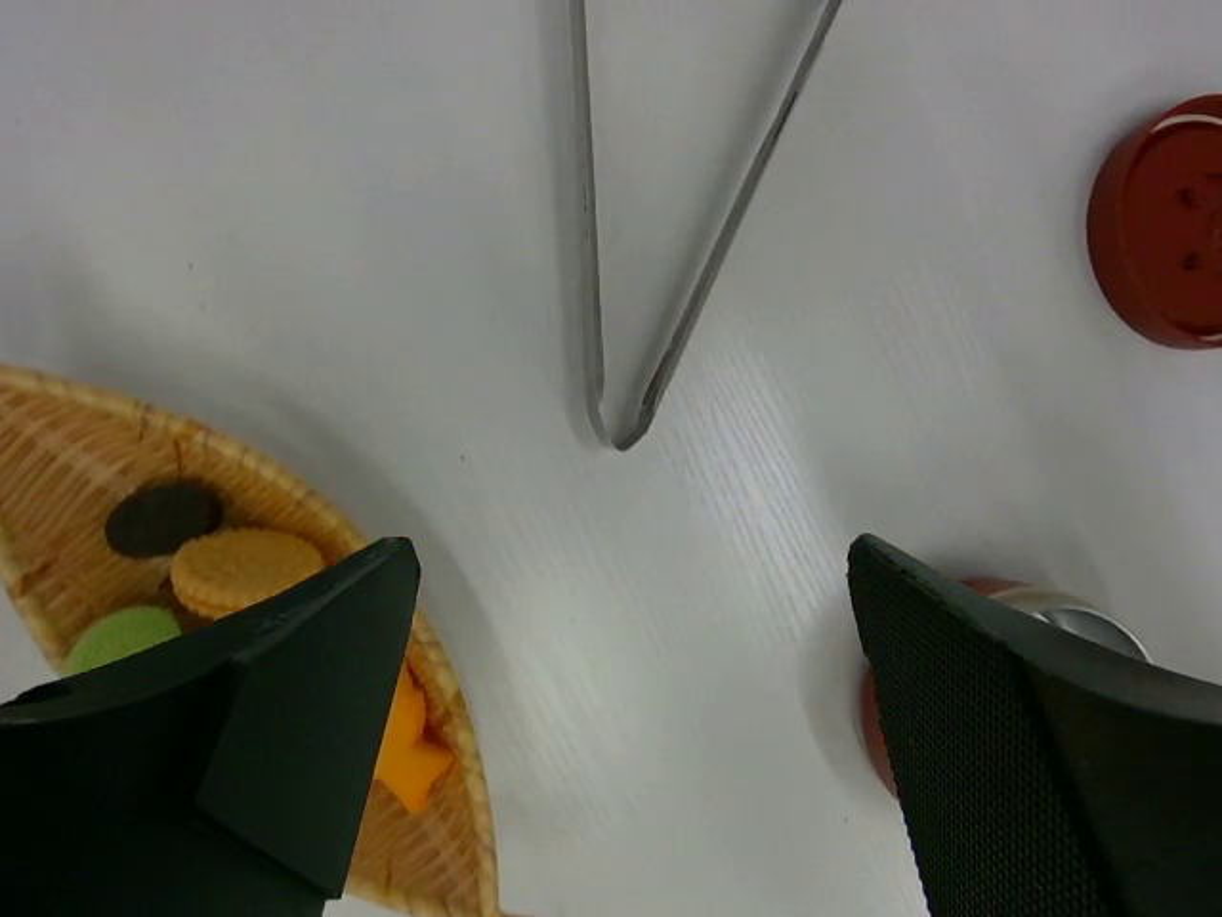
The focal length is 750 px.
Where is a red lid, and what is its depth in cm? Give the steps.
Position in the image: (1156, 199)
Edges: (1155, 119), (1155, 341)
Size in pixels = 341 - 119 = 222 px
Real size ≈ 10.1 cm
Distance = focal length × real size / size in pixels = 750 × 10.1 / 222 = 34.1 cm
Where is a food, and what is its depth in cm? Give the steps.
Position in the image: (235, 568)
Edges: (174, 591), (305, 542)
Size in pixels = √((305 - 174)² + (591 - 542)²) = 140 px
Real size ≈ 4.4 cm
Distance = focal length × real size / size in pixels = 750 × 4.4 / 140 = 23.6 cm
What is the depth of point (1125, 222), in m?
0.343
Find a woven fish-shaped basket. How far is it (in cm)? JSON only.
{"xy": [79, 444], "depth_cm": 24.5}
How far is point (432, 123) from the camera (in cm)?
29.3
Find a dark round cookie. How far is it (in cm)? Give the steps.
Position in the image: (172, 514)
Edges: (106, 538), (220, 500)
Size in pixels = √((220 - 106)² + (538 - 500)²) = 120 px
Real size ≈ 3.9 cm
Distance = focal length × real size / size in pixels = 750 × 3.9 / 120 = 24.4 cm
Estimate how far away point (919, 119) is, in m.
0.331
